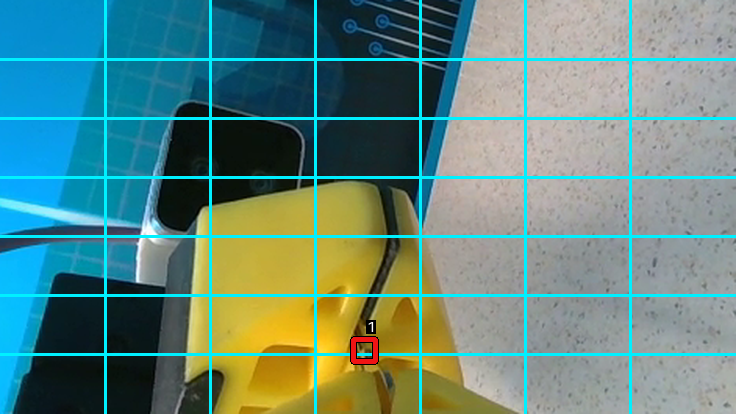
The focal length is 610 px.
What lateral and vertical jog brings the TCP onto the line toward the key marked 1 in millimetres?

left by 4 millimetres; up by 2 millimetres

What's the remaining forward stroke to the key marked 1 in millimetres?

approximately 9 millimetres

